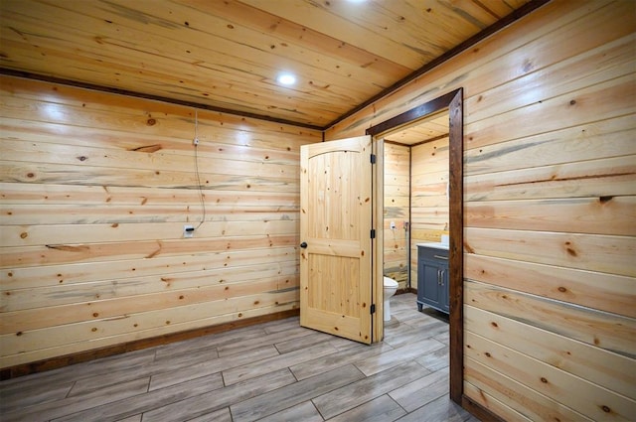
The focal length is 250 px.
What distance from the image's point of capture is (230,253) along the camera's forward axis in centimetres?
283

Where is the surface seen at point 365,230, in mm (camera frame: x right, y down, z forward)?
(471, 198, 2480)

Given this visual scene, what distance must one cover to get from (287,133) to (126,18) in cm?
185

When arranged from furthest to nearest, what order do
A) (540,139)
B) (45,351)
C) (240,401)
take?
(45,351), (240,401), (540,139)

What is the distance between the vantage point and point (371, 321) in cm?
245

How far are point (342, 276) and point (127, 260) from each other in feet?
6.90

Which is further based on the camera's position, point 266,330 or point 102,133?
point 266,330

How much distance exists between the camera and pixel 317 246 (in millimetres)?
2783

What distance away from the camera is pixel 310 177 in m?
2.84

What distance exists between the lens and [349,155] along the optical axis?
2592 mm

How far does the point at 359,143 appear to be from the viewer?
2535 mm

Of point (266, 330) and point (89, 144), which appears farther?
point (266, 330)

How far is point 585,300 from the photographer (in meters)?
1.16

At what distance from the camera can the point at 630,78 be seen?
3.47ft

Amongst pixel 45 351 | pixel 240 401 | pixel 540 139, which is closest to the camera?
pixel 540 139

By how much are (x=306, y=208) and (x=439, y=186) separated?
214 centimetres

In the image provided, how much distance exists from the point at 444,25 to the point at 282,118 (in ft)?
6.46

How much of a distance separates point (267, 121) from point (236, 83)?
2.61 ft

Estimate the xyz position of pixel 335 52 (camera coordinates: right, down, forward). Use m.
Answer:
(0.13, -1.15, 1.79)

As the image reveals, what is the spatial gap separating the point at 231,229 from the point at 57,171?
155 centimetres

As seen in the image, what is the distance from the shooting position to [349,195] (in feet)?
8.46

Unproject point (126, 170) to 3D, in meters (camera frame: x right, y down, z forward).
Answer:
(-1.84, -0.39, 2.39)

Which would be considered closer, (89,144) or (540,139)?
(540,139)
